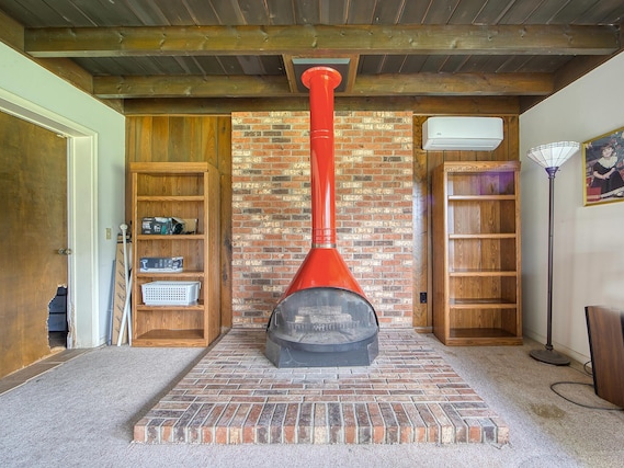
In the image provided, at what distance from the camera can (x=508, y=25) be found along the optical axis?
1.94m

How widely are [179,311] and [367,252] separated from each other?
6.22 feet

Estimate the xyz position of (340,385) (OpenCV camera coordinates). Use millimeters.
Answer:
(174, 904, 1739)

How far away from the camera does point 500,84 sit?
98.9 inches

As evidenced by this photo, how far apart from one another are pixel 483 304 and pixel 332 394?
1.71 metres

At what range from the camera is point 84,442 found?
1478 millimetres

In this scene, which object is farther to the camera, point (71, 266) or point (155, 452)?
point (71, 266)

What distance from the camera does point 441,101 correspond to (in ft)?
9.24

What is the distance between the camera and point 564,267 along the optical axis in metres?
2.32

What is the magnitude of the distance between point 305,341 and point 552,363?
1.89m

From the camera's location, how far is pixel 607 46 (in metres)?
1.91

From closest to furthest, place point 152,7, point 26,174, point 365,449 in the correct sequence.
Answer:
point 365,449
point 152,7
point 26,174

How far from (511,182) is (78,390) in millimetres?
3784

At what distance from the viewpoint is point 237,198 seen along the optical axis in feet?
9.18

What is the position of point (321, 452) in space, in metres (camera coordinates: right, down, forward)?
(0.05, 1.02, 1.37)

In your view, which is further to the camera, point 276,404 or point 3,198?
point 3,198

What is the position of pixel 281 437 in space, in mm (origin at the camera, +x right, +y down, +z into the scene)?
(-145, 985, 1415)

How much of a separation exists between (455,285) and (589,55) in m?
2.06

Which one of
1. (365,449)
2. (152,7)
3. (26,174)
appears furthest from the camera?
(26,174)

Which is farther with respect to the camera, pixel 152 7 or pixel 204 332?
pixel 204 332

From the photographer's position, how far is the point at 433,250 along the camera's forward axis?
9.20 ft

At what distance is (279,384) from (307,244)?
1.27 m

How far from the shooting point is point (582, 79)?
217 cm
